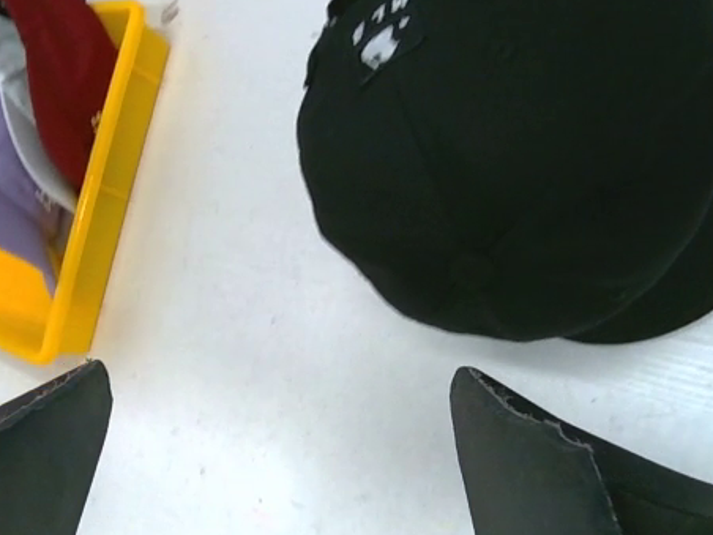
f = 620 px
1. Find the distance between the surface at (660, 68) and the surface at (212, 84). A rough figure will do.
49cm
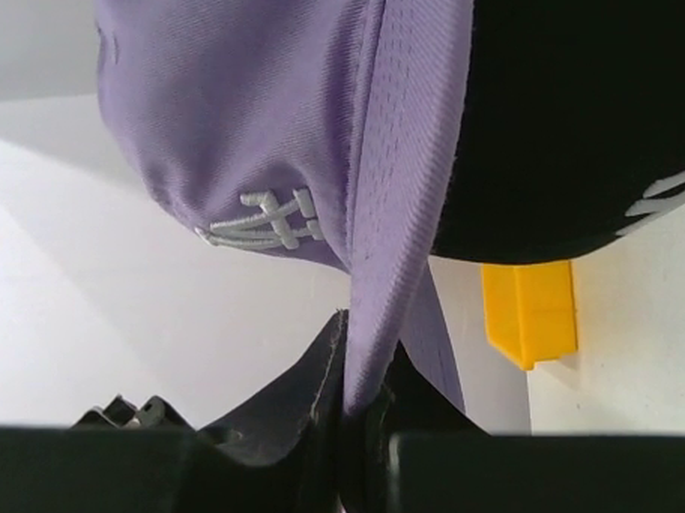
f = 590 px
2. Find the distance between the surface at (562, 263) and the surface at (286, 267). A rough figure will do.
49cm
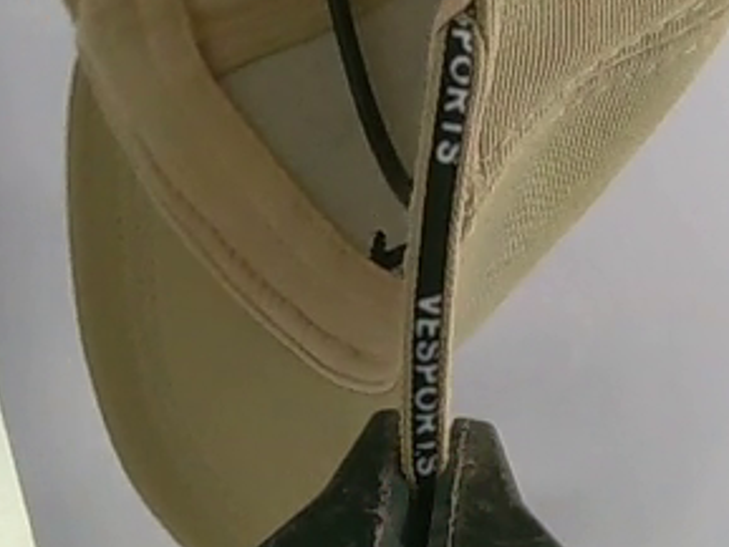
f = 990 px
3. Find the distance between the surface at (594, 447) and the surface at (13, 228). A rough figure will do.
38cm
